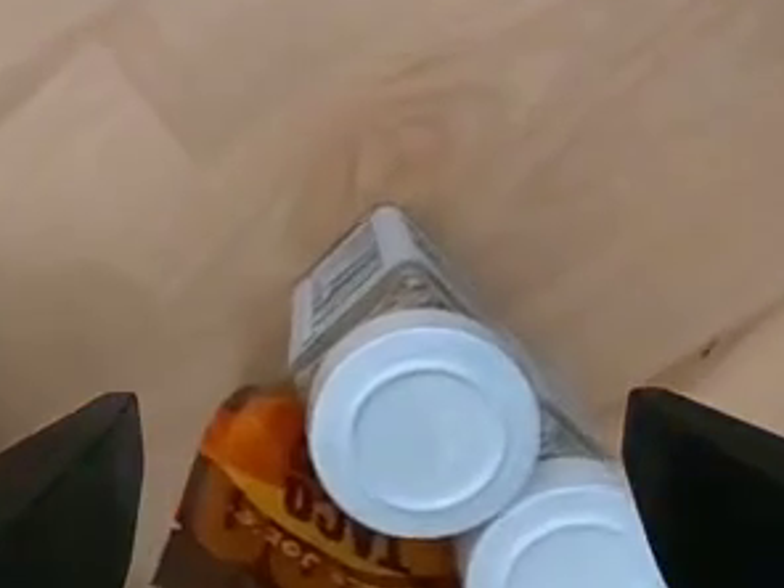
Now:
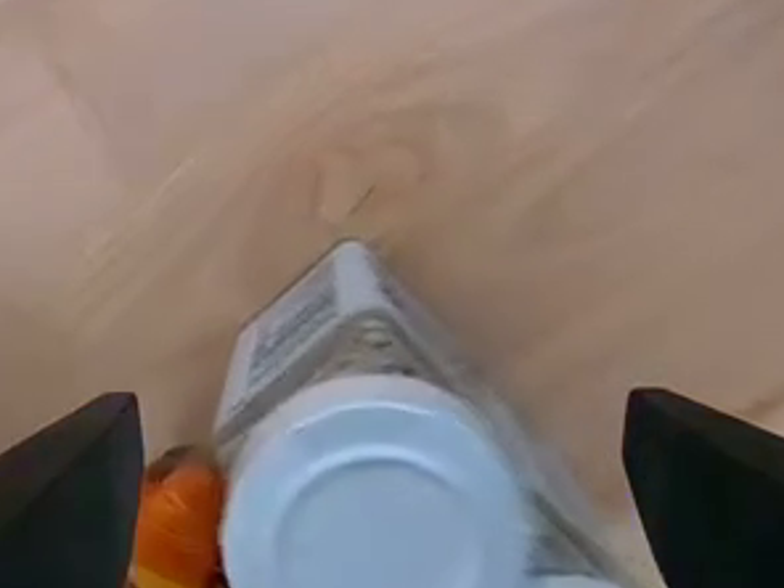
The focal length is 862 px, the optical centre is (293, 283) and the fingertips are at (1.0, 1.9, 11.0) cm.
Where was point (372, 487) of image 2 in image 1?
[420, 391]
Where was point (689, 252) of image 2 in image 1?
[669, 201]
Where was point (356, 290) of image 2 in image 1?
[396, 246]
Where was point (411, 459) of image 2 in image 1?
[449, 369]
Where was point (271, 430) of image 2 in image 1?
[337, 357]
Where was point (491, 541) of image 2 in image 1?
[511, 434]
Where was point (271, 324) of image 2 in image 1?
[326, 277]
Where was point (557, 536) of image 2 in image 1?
[562, 431]
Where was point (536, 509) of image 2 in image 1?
[547, 413]
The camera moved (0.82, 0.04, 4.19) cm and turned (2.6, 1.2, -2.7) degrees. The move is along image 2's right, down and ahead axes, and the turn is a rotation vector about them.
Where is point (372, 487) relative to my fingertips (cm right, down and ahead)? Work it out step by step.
In image 1: (420, 391)
Lens distortion: small
With the camera's turn undone = (420, 391) rotated by (-2.6, -1.2, 2.7) degrees = (396, 436)
Shift in y = 436 - 487 = -51 px
Pixels from centre = 436 - 283 = 153 px
Depth = (focal length * move down - pixels from centre * move ahead) / shift = (862 * 0.04 - 153 * 4.19) / (-51) = (34.48 - 641.07) / (-51) = -606.59 / (-51) = 11.9 cm
Right of the camera = (x - centre x) * depth / focal length = (372 - 293) * 11.9 / 862 = 1.1 cm
Down from the camera = (y - centre y) * depth / focal length = (487 - 283) * 11.9 / 862 = 2.8 cm
From the fingertips = (right, down, depth) - fingertips = (1.1, 2.8, 11.9) - (1.0, 1.9, 11.0) = (0.1, 0.9, 0.9) cm
Would closing now pinch that exact spot? maybe
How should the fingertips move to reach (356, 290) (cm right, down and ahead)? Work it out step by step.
In image 1: (396, 246)
Lens distortion: small
With the camera's turn undone = (396, 246) rotated by (-2.6, -1.2, 2.7) degrees = (378, 290)
Shift in x = 378 - 356 = 22 px
Pixels from centre = 378 - 293 = 85 px
Depth = (focal length * move right - pixels from centre * move ahead) / shift = (862 * 0.82 - 85 * 4.19) / 22 = (706.84 - 356.15) / 22 = 350.69 / 22 = 15.9 cm
Right of the camera = (x - centre x) * depth / focal length = (356 - 293) * 15.9 / 862 = 1.2 cm
Down from the camera = (y - centre y) * depth / focal length = (290 - 283) * 15.9 / 862 = 0.1 cm
From the fingertips = (right, down, depth) - fingertips = (1.2, 0.1, 15.9) - (1.0, 1.9, 11.0) = (0.2, -1.8, 4.9) cm
Would closing now pinch that exact spot? no
